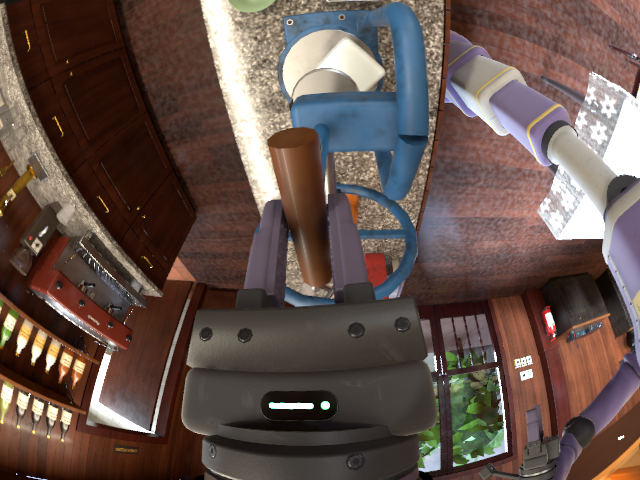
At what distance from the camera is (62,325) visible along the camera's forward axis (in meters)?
1.01

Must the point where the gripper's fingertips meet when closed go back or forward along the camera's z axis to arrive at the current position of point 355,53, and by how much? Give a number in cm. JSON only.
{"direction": "forward", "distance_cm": 14.7}

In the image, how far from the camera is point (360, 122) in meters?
0.19

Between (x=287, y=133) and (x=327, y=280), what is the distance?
0.289 feet

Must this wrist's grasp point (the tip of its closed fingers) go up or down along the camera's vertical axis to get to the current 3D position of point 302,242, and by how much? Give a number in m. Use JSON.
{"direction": "down", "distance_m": 0.018}

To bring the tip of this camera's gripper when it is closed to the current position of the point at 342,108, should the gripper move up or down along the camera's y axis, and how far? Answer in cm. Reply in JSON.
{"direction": "up", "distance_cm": 8.8}

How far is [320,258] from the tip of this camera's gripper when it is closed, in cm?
2.7

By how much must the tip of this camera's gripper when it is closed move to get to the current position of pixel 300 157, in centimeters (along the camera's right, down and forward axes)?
(0.0, -1.3, -4.4)

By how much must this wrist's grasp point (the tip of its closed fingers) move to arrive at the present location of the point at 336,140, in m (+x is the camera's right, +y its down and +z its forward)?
(0.021, -0.068, 0.071)

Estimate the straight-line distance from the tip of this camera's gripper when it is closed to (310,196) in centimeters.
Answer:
3.0

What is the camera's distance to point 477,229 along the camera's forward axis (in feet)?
6.70

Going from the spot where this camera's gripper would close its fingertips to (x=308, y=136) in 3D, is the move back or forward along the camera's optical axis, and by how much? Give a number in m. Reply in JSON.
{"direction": "back", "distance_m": 0.042}

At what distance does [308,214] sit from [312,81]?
20.5cm

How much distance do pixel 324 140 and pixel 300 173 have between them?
0.09 metres

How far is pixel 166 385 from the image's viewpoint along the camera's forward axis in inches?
84.69

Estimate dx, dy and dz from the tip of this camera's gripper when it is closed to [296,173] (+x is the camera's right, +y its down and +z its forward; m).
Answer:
(-0.002, -0.008, -0.039)

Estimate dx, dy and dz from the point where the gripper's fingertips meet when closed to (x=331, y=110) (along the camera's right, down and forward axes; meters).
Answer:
(0.016, -0.086, 0.051)

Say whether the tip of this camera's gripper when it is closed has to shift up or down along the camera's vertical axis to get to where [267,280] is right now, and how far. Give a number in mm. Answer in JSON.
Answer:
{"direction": "down", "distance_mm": 32}

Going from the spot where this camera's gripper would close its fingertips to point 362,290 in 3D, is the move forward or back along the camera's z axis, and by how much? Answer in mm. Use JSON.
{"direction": "back", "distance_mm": 47}

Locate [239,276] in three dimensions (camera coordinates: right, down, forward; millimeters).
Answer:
(-974, 442, 2894)
